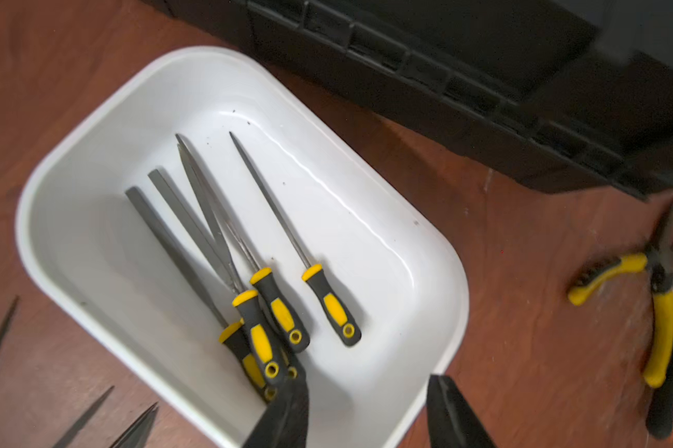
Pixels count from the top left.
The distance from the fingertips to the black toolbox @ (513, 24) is one hundred forty millimetres.
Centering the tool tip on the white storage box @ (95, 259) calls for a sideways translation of one hundred eighty-four millimetres left.
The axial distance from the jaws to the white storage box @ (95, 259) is one hundred twenty-four millimetres.
